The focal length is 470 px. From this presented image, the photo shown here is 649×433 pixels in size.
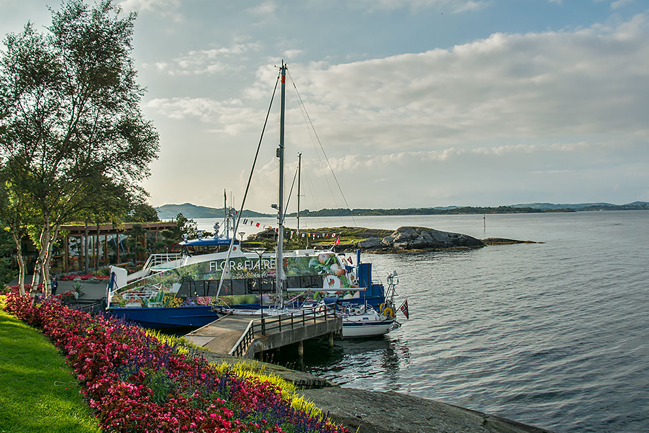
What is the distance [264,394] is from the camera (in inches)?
359

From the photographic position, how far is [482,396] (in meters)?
18.1

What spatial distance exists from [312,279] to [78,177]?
1473cm

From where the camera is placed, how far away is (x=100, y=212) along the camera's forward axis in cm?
2123

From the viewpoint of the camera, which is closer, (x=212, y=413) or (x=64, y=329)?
(x=212, y=413)

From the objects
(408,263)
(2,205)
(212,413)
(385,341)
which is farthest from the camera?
(408,263)

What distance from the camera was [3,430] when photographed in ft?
22.1

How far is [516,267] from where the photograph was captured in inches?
2231

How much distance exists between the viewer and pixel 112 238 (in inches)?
2138

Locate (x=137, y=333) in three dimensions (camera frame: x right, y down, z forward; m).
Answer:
(-4.82, 3.00, 12.10)

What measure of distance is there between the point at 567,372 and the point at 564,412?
4381 mm

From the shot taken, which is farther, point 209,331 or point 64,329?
point 209,331

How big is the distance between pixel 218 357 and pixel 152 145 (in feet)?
39.0

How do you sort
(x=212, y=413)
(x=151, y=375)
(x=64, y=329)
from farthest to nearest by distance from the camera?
1. (x=64, y=329)
2. (x=151, y=375)
3. (x=212, y=413)

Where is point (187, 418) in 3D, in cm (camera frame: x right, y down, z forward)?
(-207, 303, 713)

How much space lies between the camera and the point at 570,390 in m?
18.7

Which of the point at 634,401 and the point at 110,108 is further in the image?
the point at 110,108

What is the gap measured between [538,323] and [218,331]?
64.6ft

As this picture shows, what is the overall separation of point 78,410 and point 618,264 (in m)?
61.1

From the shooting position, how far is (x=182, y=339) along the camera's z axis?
16.2 meters

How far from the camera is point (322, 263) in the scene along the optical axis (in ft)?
96.6

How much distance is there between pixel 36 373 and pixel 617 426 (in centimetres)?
1677

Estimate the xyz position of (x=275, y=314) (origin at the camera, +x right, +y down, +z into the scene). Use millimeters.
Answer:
(-2679, 5290, 25766)
